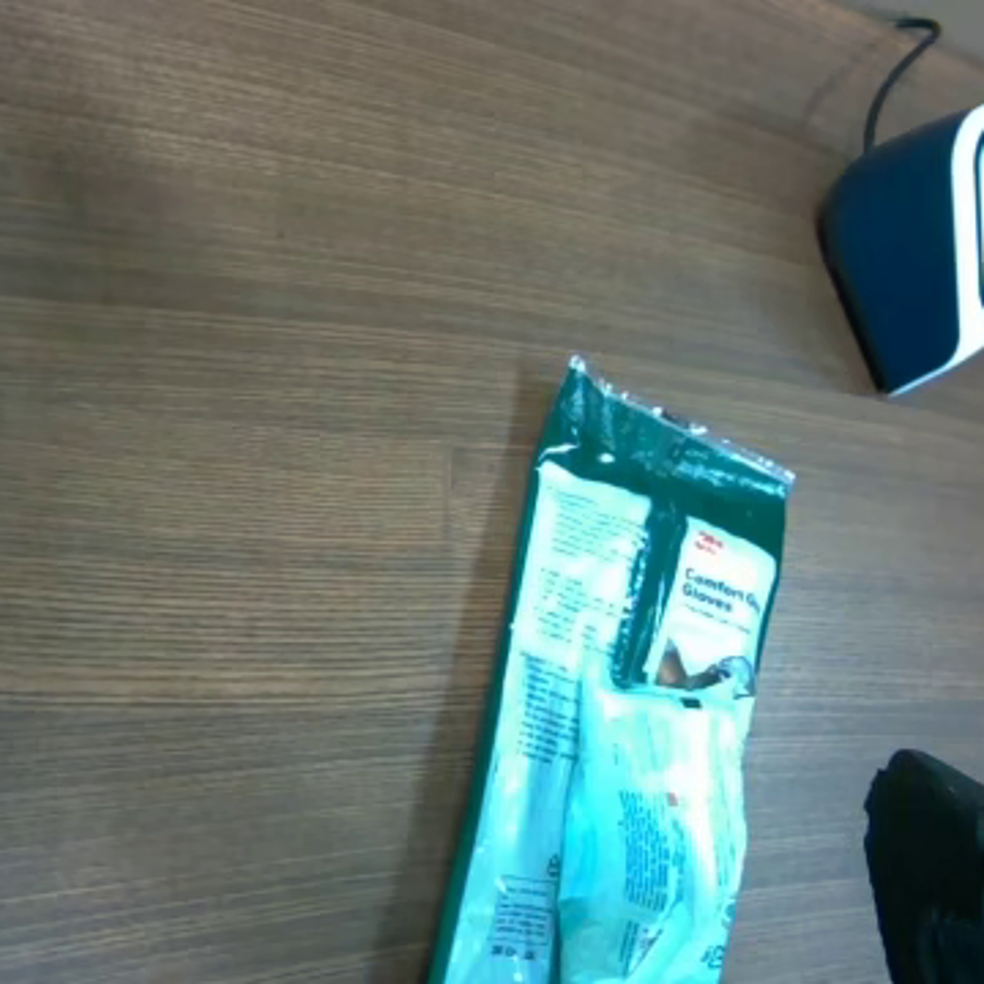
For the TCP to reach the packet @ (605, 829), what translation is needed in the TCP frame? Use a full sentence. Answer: The end effector reaches the packet @ (605, 829) with its fingertips after moving 6.9 cm to the right, 17.4 cm down and 16.1 cm forward.
